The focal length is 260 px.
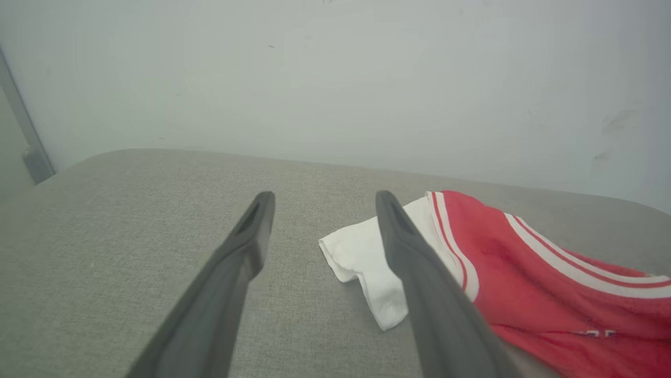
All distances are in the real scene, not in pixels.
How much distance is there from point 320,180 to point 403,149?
32.4cm

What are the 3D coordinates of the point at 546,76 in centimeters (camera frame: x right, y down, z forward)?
(47.0, -22.9, 54.9)

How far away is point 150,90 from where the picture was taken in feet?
1.871

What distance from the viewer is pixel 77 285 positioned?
0.202 metres

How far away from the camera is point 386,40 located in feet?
1.692

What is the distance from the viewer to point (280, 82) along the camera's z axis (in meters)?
0.558

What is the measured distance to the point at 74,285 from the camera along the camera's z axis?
200 millimetres

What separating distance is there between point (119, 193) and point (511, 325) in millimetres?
434

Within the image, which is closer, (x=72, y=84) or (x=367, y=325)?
(x=367, y=325)

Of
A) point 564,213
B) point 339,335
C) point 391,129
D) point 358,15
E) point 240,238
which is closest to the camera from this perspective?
point 240,238

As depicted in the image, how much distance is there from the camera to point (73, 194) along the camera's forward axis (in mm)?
302

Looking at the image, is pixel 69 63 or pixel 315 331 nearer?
pixel 315 331

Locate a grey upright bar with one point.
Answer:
(31, 137)

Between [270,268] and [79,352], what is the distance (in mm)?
141

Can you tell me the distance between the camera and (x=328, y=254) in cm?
25.5

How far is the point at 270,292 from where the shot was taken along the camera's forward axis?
0.215 m

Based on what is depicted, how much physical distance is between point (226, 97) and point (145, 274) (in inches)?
17.85

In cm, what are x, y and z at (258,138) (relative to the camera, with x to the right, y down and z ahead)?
(-18.2, -10.1, 62.3)
